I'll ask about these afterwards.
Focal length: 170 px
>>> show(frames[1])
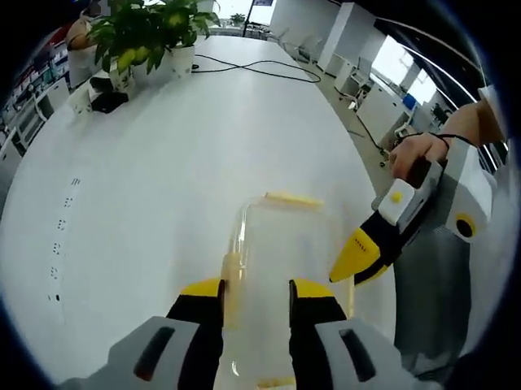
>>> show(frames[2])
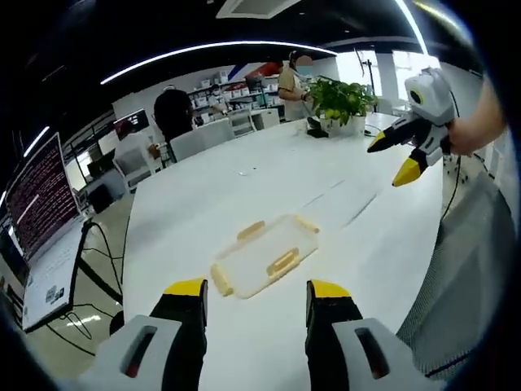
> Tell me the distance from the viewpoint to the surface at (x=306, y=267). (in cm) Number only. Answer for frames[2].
25.4
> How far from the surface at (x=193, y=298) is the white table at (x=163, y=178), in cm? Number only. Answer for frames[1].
19.6
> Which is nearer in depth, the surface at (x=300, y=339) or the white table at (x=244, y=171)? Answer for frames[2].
surface at (x=300, y=339)
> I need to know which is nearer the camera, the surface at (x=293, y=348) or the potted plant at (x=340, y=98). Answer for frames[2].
surface at (x=293, y=348)
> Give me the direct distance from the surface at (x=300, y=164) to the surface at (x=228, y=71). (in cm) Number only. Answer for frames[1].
43.5
